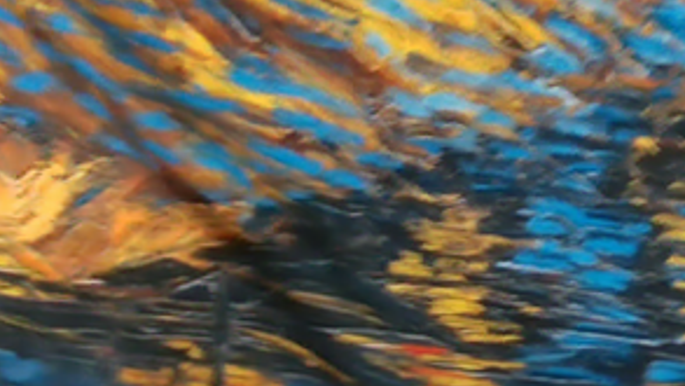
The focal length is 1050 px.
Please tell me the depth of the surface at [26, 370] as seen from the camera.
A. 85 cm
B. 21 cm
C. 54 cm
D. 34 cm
C.
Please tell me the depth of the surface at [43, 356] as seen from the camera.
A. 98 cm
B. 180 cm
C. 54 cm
C.
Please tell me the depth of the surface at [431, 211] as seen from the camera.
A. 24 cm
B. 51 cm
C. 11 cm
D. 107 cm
B.
